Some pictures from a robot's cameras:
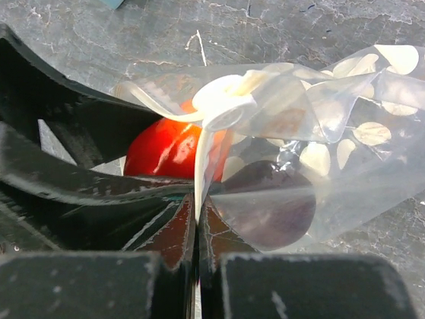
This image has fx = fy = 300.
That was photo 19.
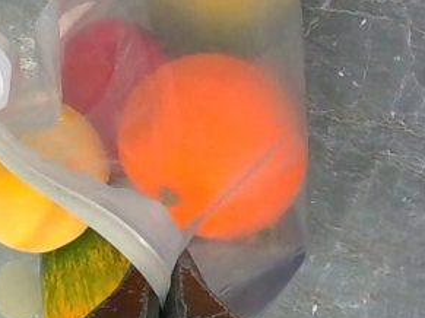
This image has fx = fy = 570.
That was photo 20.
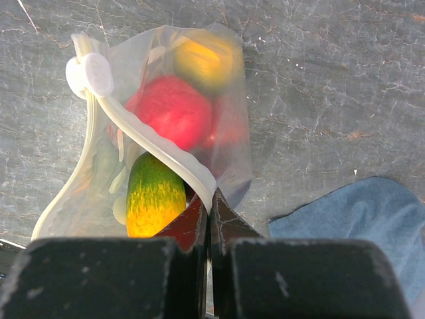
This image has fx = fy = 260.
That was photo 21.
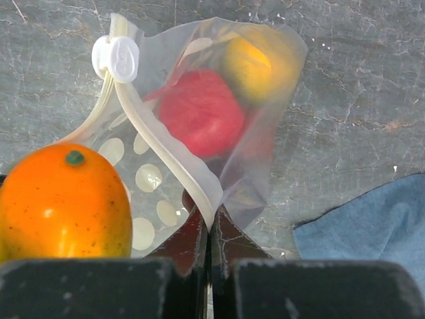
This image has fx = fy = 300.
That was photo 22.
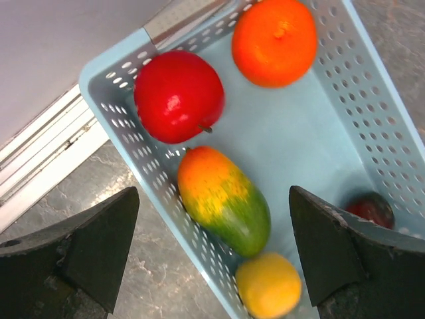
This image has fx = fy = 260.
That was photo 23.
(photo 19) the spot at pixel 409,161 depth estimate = 28.6 cm
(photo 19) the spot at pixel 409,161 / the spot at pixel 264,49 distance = 18.2 cm
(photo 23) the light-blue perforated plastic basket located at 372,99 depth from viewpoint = 21.7 cm
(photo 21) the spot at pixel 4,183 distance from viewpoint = 35.4 cm
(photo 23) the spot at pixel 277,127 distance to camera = 27.9 cm
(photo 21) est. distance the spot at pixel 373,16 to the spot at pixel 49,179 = 48.8 cm
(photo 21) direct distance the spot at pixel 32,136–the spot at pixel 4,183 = 8.2 cm
